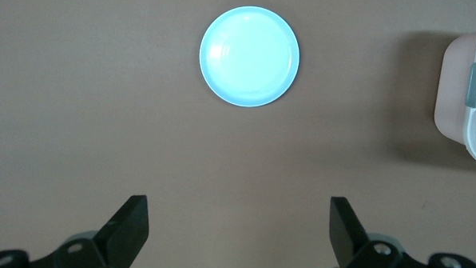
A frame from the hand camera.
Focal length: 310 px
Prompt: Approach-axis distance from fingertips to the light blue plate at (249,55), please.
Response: 43.5 cm

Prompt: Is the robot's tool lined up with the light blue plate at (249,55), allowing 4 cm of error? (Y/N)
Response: N

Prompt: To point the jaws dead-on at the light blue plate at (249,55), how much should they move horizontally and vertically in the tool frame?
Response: 0.7 cm left; 10.3 cm up

